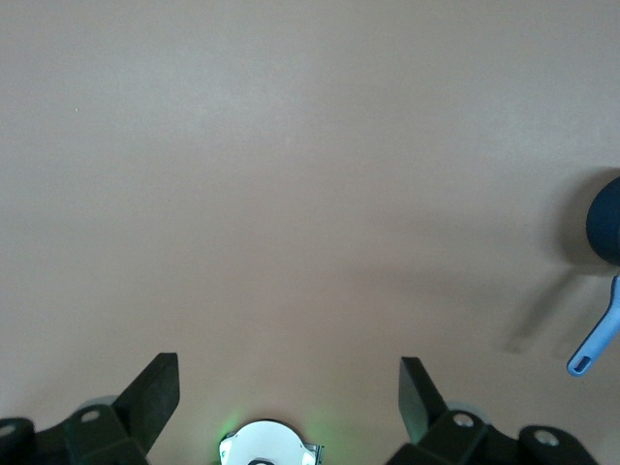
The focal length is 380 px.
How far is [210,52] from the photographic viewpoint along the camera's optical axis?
0.582 metres

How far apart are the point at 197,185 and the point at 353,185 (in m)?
0.260

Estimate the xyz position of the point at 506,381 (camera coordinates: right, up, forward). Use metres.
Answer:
(0.350, -0.262, 0.675)

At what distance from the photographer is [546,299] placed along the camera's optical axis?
0.639 m

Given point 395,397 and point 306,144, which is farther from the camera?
point 395,397

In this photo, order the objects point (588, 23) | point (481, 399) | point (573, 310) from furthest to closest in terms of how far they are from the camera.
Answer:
1. point (481, 399)
2. point (573, 310)
3. point (588, 23)

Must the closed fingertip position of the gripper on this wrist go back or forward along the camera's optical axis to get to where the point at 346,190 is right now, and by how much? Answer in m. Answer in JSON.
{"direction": "forward", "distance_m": 0.453}

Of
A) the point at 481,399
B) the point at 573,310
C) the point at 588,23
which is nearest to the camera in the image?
the point at 588,23

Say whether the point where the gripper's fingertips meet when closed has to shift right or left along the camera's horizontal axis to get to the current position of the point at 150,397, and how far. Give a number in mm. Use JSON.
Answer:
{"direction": "left", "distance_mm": 44}

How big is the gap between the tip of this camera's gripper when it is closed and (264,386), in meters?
0.587

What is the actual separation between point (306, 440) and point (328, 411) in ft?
0.259

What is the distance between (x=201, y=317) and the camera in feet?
2.229

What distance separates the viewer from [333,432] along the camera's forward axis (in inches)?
28.21

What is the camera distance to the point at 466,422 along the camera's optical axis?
0.103 m

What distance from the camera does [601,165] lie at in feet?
1.931

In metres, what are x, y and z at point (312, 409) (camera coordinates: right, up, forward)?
(-0.001, -0.327, 0.708)

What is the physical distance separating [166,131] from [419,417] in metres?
0.607

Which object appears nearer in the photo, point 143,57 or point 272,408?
point 143,57

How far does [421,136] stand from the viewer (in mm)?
594

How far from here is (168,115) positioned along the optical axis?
23.86 inches

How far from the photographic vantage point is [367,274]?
2.121 feet

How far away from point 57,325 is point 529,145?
884 mm

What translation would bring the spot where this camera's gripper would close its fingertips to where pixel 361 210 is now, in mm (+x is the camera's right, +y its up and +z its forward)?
(91, 105, 459)

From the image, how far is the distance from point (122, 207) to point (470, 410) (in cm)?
72.4

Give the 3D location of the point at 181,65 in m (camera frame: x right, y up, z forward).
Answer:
(-0.207, 0.270, 0.588)

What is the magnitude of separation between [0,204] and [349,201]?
1.993ft

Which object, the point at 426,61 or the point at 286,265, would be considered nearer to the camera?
the point at 426,61
